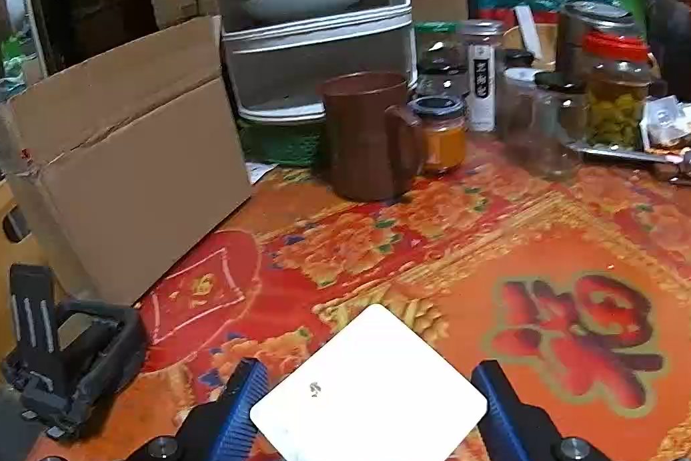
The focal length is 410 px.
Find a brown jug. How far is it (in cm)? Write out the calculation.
Position in the image: (373, 135)
Edge pixels: (328, 141), (421, 130)
Span in pixels = sqrt((421 - 328)**2 + (141 - 130)**2) = 94 px
Actual span ~ 9.0 cm
Distance from the camera = focal length * actual span / span in pixels = 410 * 9.0 / 94 = 39.3 cm
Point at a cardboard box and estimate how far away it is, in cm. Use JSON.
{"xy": [121, 156], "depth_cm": 27.7}
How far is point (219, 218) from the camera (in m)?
0.397
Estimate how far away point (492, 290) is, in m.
0.292
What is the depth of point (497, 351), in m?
0.249
